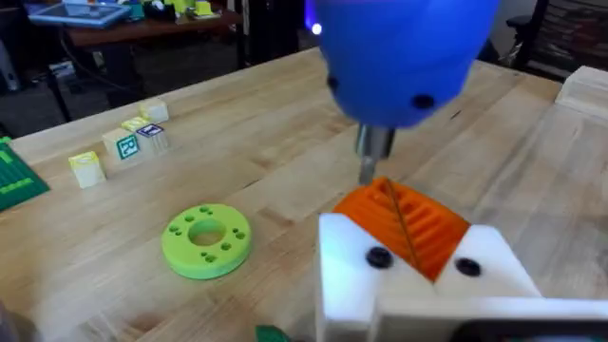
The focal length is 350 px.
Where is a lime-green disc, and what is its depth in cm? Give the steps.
Pixel: (201, 261)
Edges: (161, 241), (250, 241)
Size in the image = 250 - 161 = 89 px
Actual size ≈ 8.9 cm
Depth = focal length · actual size / size in the image = 350 · 8.9 / 89 = 35.0 cm
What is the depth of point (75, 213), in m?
0.402
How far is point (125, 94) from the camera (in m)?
1.477
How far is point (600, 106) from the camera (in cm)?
66.2
